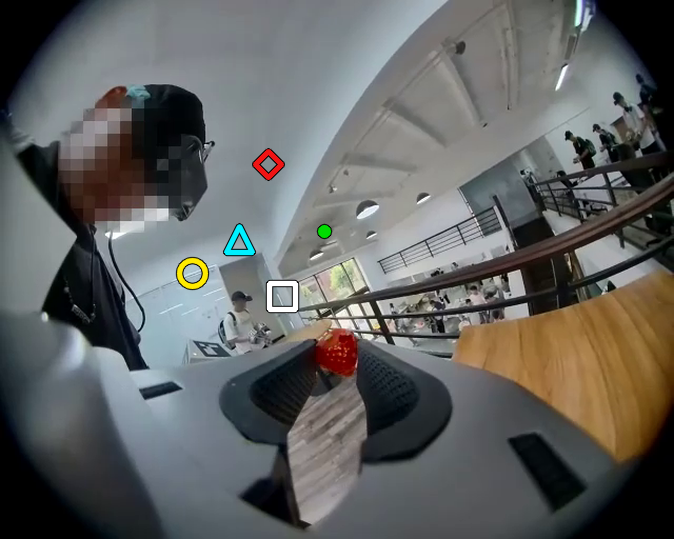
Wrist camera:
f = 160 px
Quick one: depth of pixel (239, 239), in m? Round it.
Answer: 2.2
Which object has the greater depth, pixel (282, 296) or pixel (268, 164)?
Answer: pixel (282, 296)
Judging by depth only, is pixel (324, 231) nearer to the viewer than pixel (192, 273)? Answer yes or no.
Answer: No
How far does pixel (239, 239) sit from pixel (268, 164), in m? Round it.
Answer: 1.2
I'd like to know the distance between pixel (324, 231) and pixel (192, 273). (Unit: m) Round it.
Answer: 3.9
